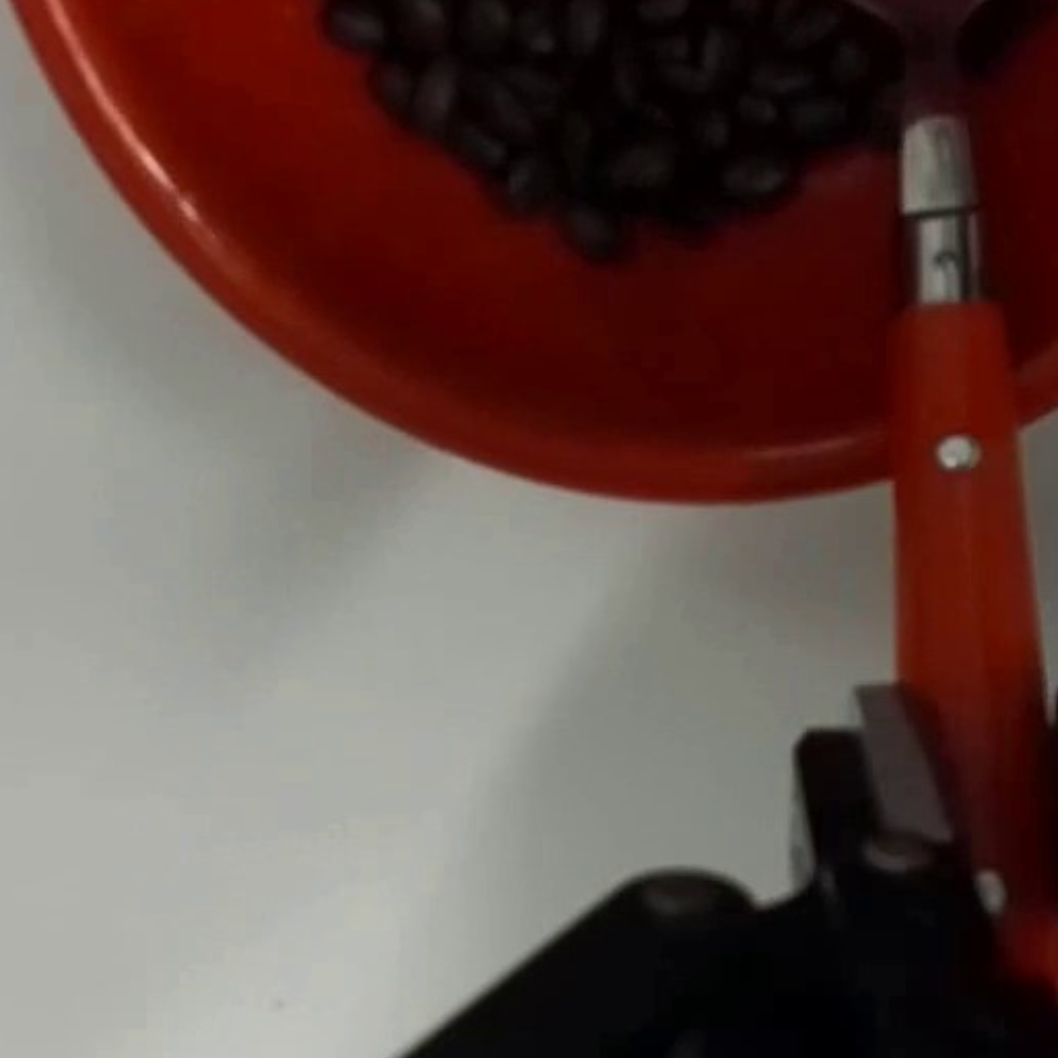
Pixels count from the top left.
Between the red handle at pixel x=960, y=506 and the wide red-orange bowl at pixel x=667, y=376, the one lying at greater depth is the wide red-orange bowl.
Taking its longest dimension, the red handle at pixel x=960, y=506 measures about 6.6 centimeters.
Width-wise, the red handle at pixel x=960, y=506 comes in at 1.6 centimeters.
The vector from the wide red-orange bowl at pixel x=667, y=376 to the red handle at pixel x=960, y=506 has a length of 5.3 centimeters.
